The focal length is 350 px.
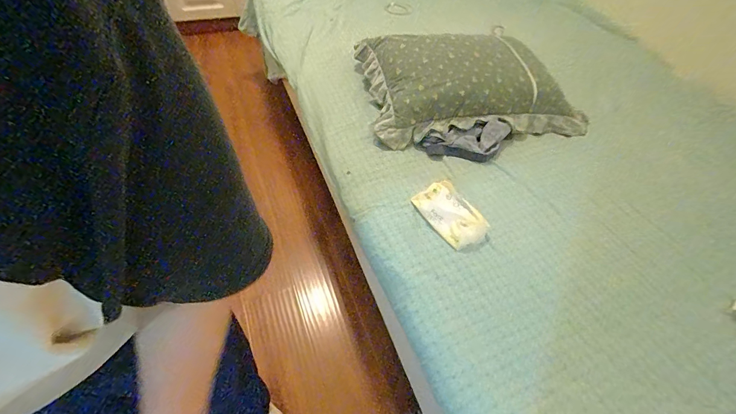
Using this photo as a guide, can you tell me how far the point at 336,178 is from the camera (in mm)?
967

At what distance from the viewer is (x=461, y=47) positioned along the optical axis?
1.079 meters

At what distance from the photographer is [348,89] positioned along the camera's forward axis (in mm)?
1213

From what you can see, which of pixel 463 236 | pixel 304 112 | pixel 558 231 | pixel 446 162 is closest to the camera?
pixel 463 236

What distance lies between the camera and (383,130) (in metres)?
0.986

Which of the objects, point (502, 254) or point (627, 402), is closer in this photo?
point (627, 402)

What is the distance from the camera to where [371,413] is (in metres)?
1.020

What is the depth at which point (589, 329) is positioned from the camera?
722mm

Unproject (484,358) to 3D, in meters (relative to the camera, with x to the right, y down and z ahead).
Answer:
(0.215, 0.281, 0.646)

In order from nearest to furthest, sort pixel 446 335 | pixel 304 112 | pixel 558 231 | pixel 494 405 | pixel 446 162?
pixel 494 405
pixel 446 335
pixel 558 231
pixel 446 162
pixel 304 112

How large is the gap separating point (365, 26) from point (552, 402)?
4.944ft

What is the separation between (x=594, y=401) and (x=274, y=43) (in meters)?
1.443

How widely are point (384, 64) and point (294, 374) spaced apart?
1.019 meters

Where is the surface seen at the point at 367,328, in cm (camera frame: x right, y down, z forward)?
(-0.1, 40.2, 116.1)

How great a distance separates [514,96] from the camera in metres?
1.069

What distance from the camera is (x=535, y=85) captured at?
3.602ft

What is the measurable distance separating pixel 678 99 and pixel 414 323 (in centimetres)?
146.5

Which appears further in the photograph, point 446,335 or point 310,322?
point 310,322

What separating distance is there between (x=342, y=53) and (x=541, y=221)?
0.953m

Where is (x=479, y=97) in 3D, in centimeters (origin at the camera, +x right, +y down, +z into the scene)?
(32.7, -32.2, 102.7)

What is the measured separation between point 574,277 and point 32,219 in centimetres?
90.7

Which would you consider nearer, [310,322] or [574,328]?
[574,328]

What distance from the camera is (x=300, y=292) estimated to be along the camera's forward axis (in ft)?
4.065
